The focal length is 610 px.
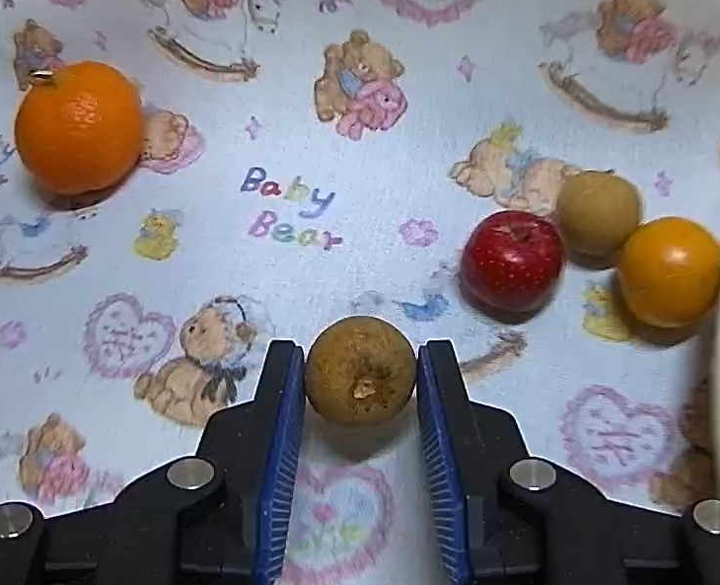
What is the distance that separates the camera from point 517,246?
14.3cm

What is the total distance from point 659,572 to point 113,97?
18.4 cm

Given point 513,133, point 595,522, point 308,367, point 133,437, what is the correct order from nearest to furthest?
point 595,522
point 308,367
point 133,437
point 513,133

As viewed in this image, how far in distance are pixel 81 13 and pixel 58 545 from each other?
0.188 meters

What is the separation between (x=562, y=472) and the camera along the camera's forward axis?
0.083 m

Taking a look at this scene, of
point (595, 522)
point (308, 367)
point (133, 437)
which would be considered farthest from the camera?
point (133, 437)

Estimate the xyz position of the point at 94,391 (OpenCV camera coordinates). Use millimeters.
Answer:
(-72, 29, 154)

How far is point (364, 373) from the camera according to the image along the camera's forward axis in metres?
0.118

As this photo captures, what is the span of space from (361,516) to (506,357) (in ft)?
0.173

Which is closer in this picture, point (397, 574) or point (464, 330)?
point (397, 574)

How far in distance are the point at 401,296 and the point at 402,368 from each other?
1.59 inches

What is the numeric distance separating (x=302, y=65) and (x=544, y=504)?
0.500 feet

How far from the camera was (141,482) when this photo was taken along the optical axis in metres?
0.079

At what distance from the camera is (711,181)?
0.534 ft

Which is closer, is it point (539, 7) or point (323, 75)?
point (539, 7)

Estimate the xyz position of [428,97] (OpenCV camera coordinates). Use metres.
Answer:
(0.021, -0.059, 0.178)

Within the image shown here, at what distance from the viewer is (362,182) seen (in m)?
0.180

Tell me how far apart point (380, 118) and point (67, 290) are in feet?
0.365

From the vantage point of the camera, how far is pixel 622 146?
168 millimetres

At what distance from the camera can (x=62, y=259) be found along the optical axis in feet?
0.579

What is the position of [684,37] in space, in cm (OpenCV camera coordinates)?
(9.3, -6.9, 14.2)

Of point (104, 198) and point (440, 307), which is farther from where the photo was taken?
point (104, 198)

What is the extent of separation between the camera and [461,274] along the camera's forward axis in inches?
6.36
